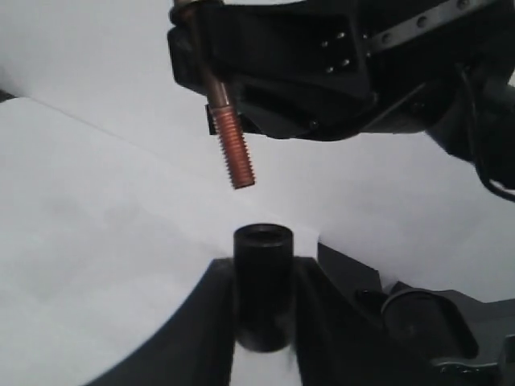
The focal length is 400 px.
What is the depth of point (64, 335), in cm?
37.1
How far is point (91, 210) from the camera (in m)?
0.53
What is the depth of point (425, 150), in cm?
55.9
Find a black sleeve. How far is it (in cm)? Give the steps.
Location: (263, 297)
Edge pixels: (263, 223), (265, 352)
Apparent size = √((265 - 263)² + (352 - 223)²) = 129 px
Actual size ≈ 3.5 cm
Depth = focal length · actual size / apparent size = 400 · 3.5 / 129 = 10.9 cm
